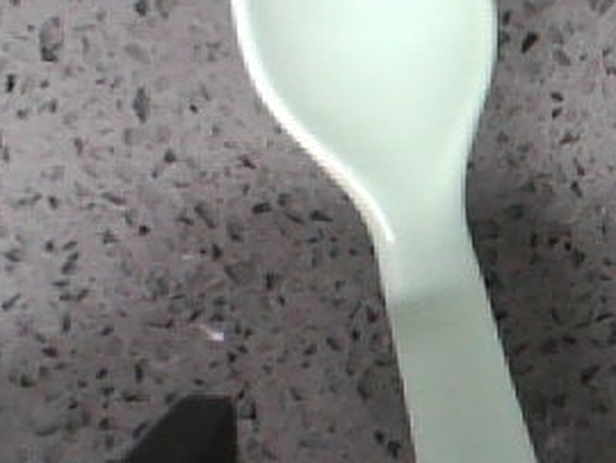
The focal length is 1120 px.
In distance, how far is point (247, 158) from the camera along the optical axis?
5.84 inches

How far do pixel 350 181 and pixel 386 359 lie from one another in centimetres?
2.5

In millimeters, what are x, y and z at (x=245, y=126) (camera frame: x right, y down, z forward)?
(-8, -14, 149)

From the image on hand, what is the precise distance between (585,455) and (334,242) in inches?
1.76

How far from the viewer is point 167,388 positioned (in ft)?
0.490

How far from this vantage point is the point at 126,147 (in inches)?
5.91

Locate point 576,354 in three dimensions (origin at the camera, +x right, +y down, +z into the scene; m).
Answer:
(0.036, 0.017, 0.150)

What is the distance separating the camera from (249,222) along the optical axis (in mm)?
148

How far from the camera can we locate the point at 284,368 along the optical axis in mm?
149

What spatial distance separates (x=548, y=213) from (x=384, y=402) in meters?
0.033

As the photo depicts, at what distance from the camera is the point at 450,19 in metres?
0.140

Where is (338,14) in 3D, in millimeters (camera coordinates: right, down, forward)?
(4, -27, 141)

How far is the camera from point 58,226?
150 mm

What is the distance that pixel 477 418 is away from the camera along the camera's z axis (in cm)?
14.2

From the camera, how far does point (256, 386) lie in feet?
0.489

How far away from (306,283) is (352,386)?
0.015 metres

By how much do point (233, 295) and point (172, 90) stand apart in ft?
0.092

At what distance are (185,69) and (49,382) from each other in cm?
4.4
